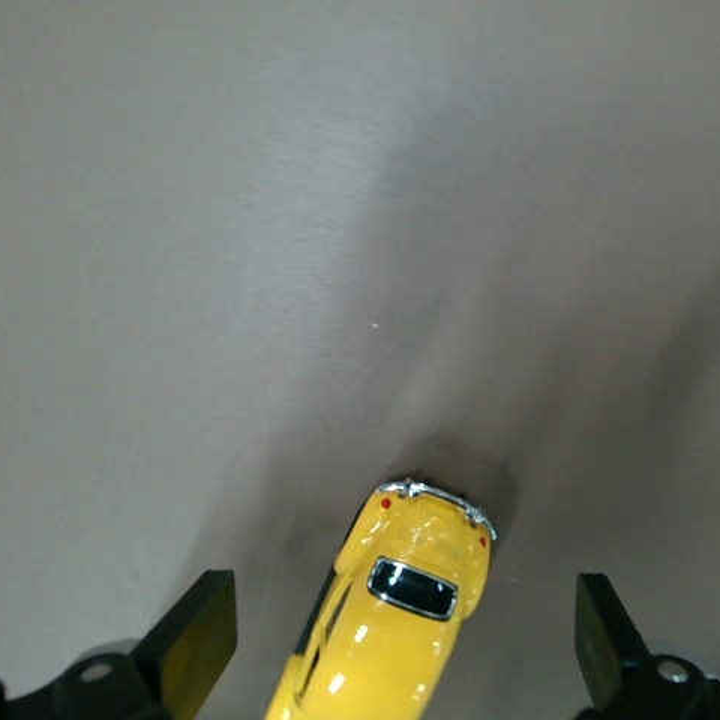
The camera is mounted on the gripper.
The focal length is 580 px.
Q: The yellow beetle car at (395,617) within 3 centimeters of the fingers' ends?
[1] No
[2] Yes
A: 2
